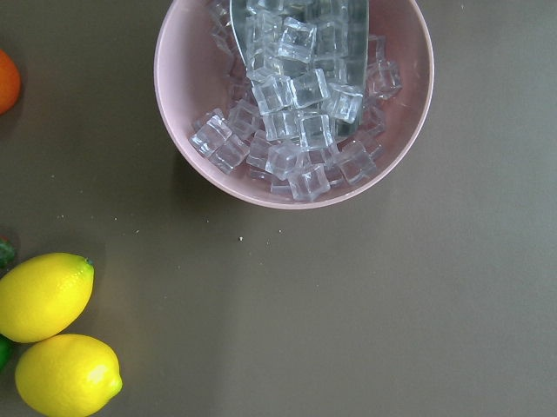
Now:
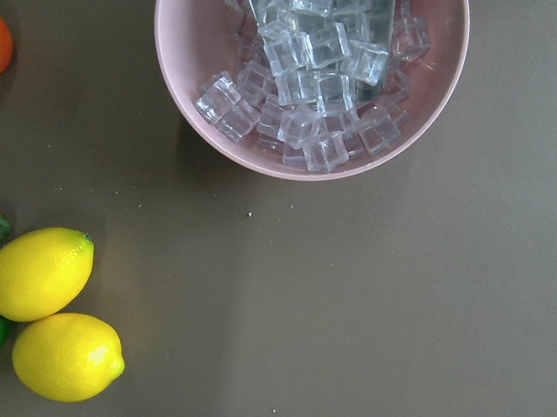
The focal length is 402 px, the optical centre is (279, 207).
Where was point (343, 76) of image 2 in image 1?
[323, 116]
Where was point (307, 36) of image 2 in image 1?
[291, 80]
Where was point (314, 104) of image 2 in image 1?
[298, 139]
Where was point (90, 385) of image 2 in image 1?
[89, 402]
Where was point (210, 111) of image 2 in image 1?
[203, 146]
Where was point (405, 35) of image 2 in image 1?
[379, 76]
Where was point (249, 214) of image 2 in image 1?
[240, 238]
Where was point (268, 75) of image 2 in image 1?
[256, 112]
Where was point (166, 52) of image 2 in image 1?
[164, 94]
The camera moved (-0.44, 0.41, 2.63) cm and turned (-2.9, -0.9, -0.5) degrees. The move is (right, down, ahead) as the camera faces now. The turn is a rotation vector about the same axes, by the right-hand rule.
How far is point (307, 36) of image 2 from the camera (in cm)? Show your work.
Match in image 1: (291, 80)
Lens distortion: small
With the camera's turn undone = (291, 80) rotated by (2.9, 0.9, 0.5) degrees = (299, 57)
Shift in y = 57 - 36 = 21 px
Pixels from centre = 57 - 207 = -150 px
Depth = (focal length * move down - pixels from centre * move ahead) / shift = (402 * 0.41 - (-150) * 2.63) / 21 = (164.82 - (-394.5)) / 21 = 559.32 / 21 = 26.6 cm
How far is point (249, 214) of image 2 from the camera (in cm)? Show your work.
Match in image 1: (240, 238)
Lens distortion: small
With the camera's turn undone = (240, 238) rotated by (2.9, 0.9, 0.5) degrees = (246, 217)
Shift in x = 246 - 249 = -3 px, too small to triangulate
Depth by eye: about 35.6 cm
